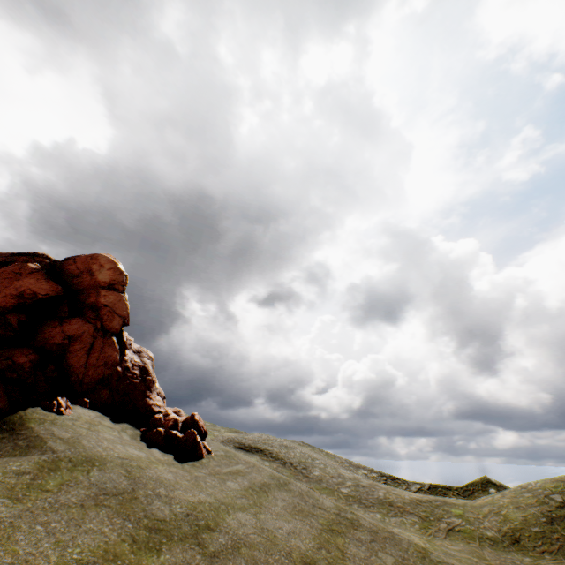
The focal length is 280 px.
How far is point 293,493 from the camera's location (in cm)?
1232

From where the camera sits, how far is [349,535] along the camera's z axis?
34.0ft

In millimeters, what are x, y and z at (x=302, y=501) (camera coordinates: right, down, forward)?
(834, 9210, 11859)

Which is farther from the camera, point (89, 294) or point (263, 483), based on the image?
point (89, 294)

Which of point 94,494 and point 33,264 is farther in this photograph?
point 33,264

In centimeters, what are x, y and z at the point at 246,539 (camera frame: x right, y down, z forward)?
(-103, 738, 810)

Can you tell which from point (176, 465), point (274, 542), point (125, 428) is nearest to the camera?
point (274, 542)

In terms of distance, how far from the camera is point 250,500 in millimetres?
10594

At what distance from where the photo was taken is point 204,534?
7.66 meters

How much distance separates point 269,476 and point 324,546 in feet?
15.2

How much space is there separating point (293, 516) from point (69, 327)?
12.9 meters

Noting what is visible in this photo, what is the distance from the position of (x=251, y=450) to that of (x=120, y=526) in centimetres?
3093

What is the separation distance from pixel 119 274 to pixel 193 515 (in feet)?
41.1

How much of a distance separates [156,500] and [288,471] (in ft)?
83.7

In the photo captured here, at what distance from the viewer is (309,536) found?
9.53 metres

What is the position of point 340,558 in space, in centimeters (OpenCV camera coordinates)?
(182, 870, 891)

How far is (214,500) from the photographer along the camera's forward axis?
945 centimetres

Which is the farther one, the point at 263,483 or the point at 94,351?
the point at 94,351

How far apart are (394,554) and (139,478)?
9.12 metres

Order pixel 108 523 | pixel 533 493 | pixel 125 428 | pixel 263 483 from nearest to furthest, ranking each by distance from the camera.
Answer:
pixel 108 523
pixel 263 483
pixel 125 428
pixel 533 493

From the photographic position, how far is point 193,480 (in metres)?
10.5

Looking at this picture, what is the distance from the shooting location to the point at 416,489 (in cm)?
4444

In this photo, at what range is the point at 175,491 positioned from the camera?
894cm
